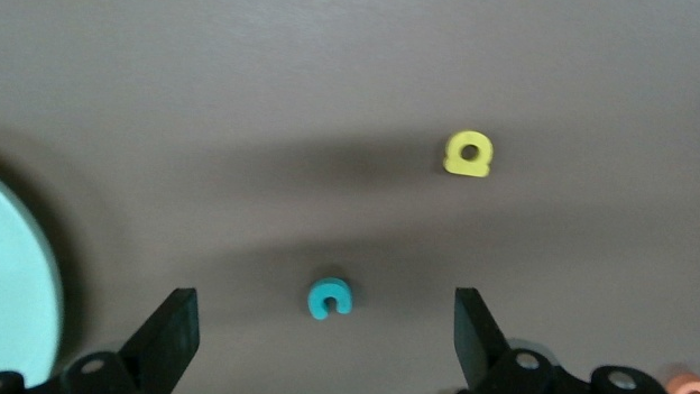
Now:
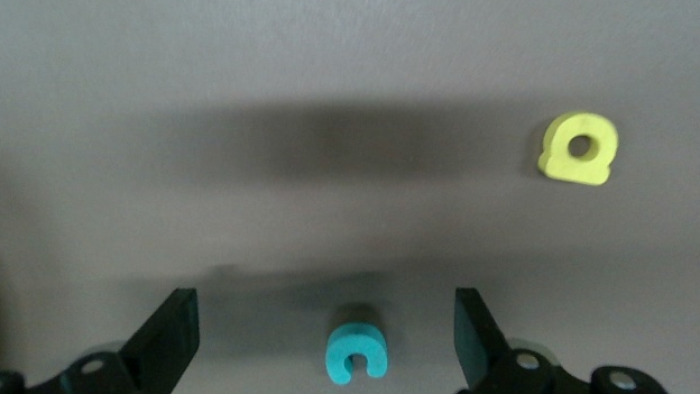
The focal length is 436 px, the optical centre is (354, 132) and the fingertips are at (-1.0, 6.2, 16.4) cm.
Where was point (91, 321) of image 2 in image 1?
[152, 289]
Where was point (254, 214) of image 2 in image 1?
[264, 210]
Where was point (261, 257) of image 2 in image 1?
[269, 237]
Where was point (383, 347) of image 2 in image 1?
[347, 293]
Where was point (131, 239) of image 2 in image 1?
[183, 232]
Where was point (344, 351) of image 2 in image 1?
[321, 296]
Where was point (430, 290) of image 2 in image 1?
[378, 253]
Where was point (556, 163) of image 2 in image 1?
[454, 164]
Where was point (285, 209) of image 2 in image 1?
[286, 206]
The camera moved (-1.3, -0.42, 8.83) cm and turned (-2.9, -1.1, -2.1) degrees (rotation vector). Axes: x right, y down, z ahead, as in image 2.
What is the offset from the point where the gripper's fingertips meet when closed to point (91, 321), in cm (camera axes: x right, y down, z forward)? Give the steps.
In image 1: (152, 289)
Lens distortion: small
Without the rotation = (152, 289) rotated by (2.9, 1.1, 2.1) degrees = (160, 256)
Parallax in x = 160 - 91 = 69 px
Pixels from centre = 160 - 354 = -194 px
Depth = (focal length · move right - pixels from centre · move ahead) / parallax = (436 · (-1.3) - (-194) · 8.83) / 69 = (-566.8 - (-1713.02)) / 69 = 1146.22 / 69 = 16.6 cm
Right of the camera ≈ -10.2 cm
Down from the camera ≈ 7.2 cm
From the fingertips = (right, down, depth) - fingertips = (-10.2, 7.2, 16.6) - (-1.0, 6.2, 16.4) = (-9.2, 1.0, 0.2) cm
Between the fingers? no
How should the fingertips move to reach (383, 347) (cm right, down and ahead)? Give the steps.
In image 1: (347, 293)
Lens distortion: small
Without the rotation = (347, 293) rotated by (2.9, 1.1, 2.1) degrees = (350, 268)
Parallax in y = 268 - 347 = -79 px
Pixels from centre = 268 - 132 = 136 px
Depth = (focal length · move down - pixels from centre · move ahead) / parallax = (436 · (-0.42) - 136 · 8.83) / (-79) = (-183.12 - 1200.88) / (-79) = -1384 / (-79) = 17.5 cm
Right of the camera = (x - centre x) · depth / focal length = (383 - 354) · 17.5 / 436 = 1.2 cm
Down from the camera = (y - centre y) · depth / focal length = (347 - 132) · 17.5 / 436 = 8.6 cm
From the fingertips = (right, down, depth) - fingertips = (1.2, 8.6, 17.5) - (-1.0, 6.2, 16.4) = (2.2, 2.4, 1.1) cm
Between the fingers? no
